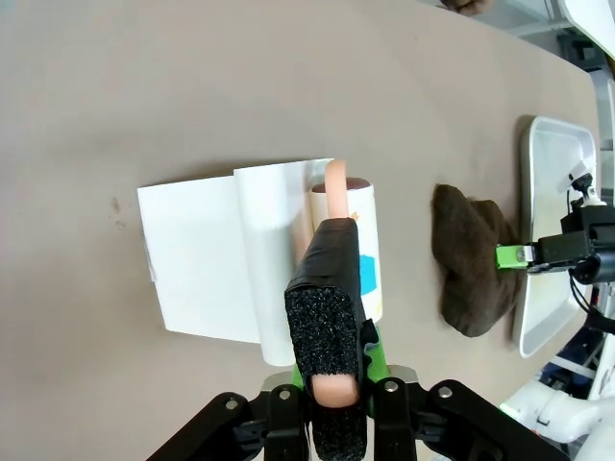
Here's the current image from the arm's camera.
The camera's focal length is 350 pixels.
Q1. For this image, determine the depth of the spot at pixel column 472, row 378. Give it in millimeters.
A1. Estimated at 427 mm.

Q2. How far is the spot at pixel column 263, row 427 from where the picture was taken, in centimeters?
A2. Roughly 9.3 cm.

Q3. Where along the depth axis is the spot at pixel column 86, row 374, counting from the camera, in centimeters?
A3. Close to 21.0 cm.

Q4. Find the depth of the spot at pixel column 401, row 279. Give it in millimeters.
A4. It's 329 mm away.

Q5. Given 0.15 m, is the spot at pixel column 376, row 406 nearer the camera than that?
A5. Yes.

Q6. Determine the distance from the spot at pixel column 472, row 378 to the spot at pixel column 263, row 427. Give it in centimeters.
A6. 43.9 cm

